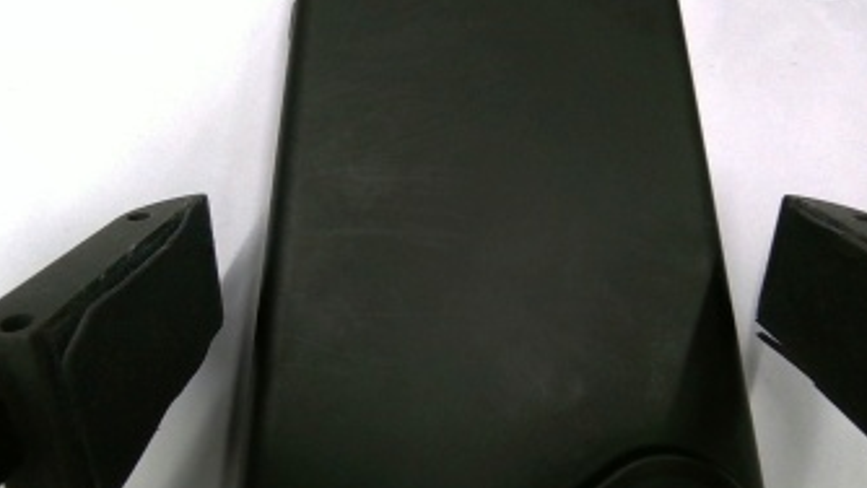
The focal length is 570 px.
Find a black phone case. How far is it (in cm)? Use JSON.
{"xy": [502, 388], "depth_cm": 8.6}
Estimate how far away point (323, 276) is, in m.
0.090
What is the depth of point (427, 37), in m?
0.107
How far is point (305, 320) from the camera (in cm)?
8.8
